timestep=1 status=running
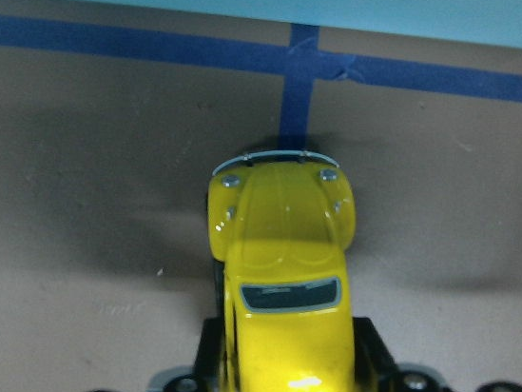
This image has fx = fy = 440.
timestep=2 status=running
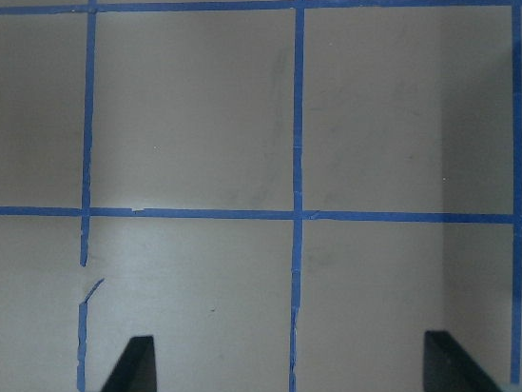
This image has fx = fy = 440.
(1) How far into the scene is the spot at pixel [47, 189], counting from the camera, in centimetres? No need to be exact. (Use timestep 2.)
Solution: 52
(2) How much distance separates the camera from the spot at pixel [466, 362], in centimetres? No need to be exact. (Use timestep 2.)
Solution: 12
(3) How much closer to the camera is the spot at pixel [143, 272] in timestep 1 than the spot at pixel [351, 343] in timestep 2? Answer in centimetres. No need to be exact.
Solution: 34
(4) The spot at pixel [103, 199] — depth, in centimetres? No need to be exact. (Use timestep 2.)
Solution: 52
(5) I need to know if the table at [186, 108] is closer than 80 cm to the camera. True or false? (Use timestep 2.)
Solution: True.
